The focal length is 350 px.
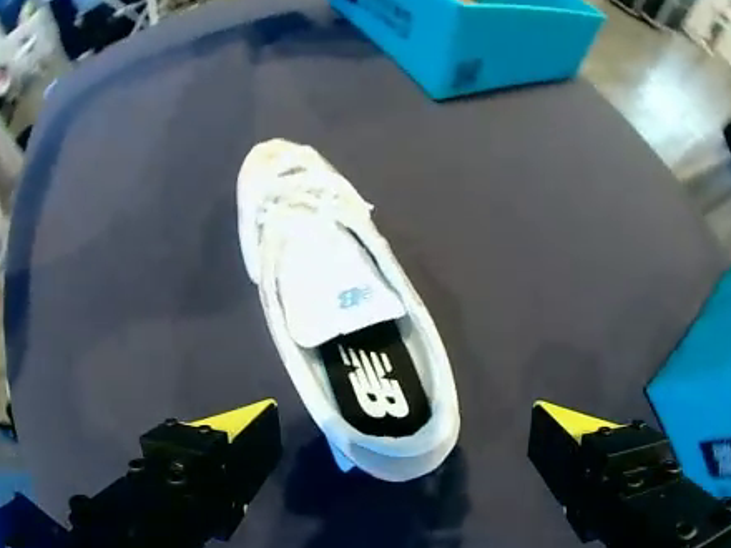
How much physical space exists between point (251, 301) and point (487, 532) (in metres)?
0.275

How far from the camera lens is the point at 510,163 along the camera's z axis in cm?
35.9

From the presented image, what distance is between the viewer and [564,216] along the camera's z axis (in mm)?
333

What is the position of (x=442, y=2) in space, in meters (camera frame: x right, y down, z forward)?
(0.071, -0.290, 0.283)

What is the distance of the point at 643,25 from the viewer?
2.811m

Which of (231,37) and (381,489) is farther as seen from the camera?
(231,37)

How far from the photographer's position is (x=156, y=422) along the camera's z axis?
24.2 cm

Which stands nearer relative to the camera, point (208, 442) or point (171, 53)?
point (208, 442)

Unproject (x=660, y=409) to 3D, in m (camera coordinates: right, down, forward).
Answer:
(0.289, 0.136, 0.236)

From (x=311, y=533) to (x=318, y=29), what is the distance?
655 millimetres

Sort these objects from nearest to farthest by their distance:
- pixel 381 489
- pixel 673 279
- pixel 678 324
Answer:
1. pixel 381 489
2. pixel 678 324
3. pixel 673 279

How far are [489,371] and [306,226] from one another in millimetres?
184

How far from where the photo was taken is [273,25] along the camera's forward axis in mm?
481

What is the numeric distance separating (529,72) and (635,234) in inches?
10.69

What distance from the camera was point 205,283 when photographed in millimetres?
293

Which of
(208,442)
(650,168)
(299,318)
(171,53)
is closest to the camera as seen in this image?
(208,442)

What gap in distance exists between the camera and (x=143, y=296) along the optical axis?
286mm

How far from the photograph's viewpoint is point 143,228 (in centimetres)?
31.5

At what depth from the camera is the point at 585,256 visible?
12.34 inches

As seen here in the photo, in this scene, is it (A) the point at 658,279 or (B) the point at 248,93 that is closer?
(A) the point at 658,279

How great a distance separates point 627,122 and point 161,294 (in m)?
0.693

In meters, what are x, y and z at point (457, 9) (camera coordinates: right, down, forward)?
(0.084, -0.273, 0.273)

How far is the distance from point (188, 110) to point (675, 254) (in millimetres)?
670
